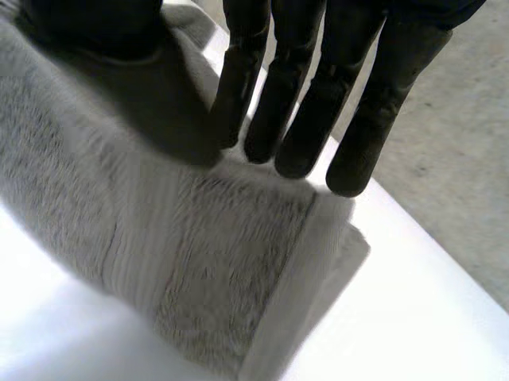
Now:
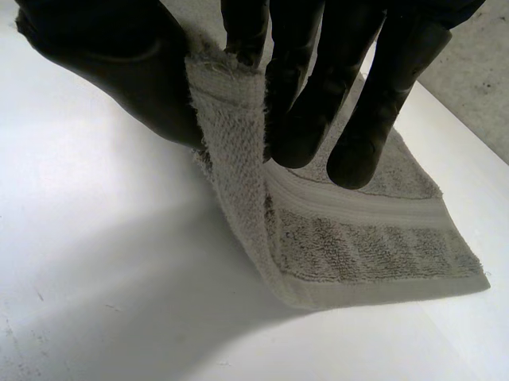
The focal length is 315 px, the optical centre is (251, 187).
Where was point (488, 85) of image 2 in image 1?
[421, 168]
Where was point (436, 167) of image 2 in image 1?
[372, 266]
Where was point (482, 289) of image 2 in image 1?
out of view
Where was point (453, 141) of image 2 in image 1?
[391, 228]
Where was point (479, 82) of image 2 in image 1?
[412, 164]
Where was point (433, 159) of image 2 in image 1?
[369, 255]
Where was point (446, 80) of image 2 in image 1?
[381, 159]
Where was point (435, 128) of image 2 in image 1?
[371, 213]
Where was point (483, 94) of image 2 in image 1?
[418, 177]
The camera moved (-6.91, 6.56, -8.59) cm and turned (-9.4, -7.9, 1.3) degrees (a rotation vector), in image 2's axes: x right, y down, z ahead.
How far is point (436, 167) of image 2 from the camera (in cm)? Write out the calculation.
Same point in image 1: (372, 266)
Lens distortion: small
Corrected for the turn = (372, 266) rotated by (9.4, 7.9, -1.3) degrees = (422, 213)
Parallax in y = 213 - 167 = 46 px
Pixels from centre = 213 - 187 = 26 px
Depth = (focal length · move down - pixels from centre · move ahead) / parallax = (315 · 6.56 - 26 · (-8.59)) / 46 = (2066.4 - (-223.34)) / 46 = 2289.74 / 46 = 49.8 cm
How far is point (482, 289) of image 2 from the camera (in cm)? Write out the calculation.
Same point in image 1: out of view, so can't triangulate
Depth by eye ≈ 35.8 cm
